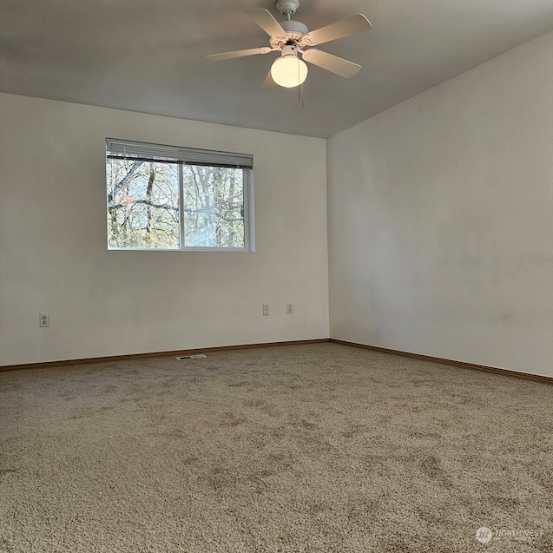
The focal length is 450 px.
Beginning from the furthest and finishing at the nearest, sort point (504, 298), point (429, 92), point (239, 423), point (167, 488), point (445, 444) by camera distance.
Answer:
point (429, 92) > point (504, 298) > point (239, 423) > point (445, 444) > point (167, 488)

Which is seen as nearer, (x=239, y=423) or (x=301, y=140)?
(x=239, y=423)

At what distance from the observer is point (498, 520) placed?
124cm

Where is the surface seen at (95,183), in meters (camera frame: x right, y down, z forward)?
(-1.60, -0.82, 4.00)

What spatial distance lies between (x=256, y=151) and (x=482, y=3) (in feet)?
8.46

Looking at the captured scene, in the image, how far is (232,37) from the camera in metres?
2.88

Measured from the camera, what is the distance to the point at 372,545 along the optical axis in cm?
113

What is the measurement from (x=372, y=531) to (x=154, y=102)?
12.2ft

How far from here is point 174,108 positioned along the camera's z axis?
407cm

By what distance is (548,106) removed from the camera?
290 cm

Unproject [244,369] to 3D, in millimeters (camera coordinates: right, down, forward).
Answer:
(-247, 714, 3487)

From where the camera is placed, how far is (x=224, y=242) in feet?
15.3

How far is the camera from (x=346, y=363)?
12.1 feet

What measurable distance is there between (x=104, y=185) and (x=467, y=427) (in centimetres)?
346

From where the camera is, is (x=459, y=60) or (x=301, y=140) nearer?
(x=459, y=60)

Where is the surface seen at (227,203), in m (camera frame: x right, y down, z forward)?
(-0.50, -0.76, 4.70)

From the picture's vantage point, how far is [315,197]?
5.05m

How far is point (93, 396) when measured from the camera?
274 cm

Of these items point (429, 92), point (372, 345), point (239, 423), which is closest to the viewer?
point (239, 423)

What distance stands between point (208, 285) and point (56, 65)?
2206 mm

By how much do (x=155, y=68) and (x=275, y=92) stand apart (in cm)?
99

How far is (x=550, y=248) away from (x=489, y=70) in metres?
1.38

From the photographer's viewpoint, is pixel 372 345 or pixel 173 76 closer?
pixel 173 76
